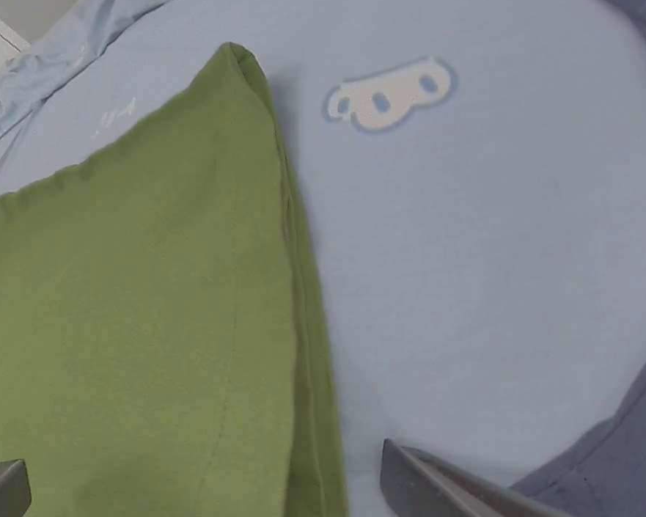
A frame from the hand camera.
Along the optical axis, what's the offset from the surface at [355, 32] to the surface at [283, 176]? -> -4.1 centimeters.
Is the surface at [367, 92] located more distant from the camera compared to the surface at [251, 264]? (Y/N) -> Y.
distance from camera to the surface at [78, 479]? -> 9.2 centimeters.
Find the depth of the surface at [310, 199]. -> 14.2 centimeters.
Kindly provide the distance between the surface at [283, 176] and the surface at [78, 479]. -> 12.8 centimeters.
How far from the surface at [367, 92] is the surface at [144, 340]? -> 13.2 centimeters.
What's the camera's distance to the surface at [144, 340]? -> 11.9 centimeters.
